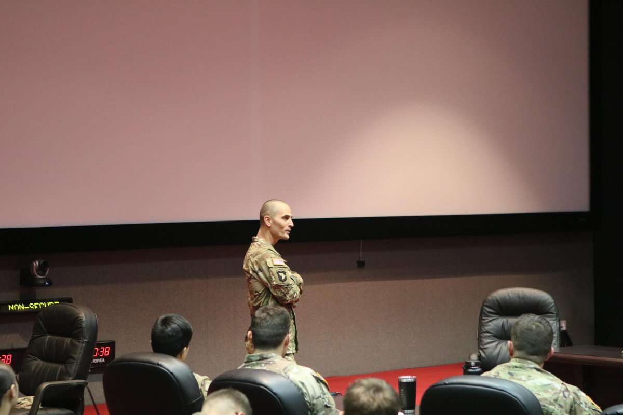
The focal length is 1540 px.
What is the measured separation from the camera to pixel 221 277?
11.7 m

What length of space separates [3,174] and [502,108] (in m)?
5.53

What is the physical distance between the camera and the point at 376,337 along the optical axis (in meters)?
13.1

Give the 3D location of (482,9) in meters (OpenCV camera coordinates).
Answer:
(1.52, -1.77, 13.76)

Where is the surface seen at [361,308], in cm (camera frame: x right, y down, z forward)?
(41, 84, 1288)

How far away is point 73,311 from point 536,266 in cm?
715

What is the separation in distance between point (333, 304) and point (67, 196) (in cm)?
308

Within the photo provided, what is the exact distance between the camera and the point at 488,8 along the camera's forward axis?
1380 cm

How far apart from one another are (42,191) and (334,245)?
3.19 m

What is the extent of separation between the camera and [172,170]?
10930mm

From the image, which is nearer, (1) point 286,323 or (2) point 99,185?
(1) point 286,323

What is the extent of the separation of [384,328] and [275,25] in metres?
2.92

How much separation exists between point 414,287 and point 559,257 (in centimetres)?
207

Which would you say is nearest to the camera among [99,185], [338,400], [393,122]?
[338,400]

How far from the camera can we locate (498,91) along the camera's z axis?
45.6 ft

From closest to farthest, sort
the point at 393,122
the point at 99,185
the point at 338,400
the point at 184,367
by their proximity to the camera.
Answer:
the point at 184,367 → the point at 338,400 → the point at 99,185 → the point at 393,122

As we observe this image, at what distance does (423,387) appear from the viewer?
1173cm

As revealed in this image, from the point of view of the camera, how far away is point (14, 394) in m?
5.55

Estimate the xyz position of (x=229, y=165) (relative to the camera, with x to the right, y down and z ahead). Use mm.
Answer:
(-606, -308, 11367)

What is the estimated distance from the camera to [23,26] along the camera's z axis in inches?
393

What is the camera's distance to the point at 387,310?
518 inches

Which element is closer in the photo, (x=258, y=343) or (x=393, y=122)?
(x=258, y=343)

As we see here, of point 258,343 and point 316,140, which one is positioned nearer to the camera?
point 258,343
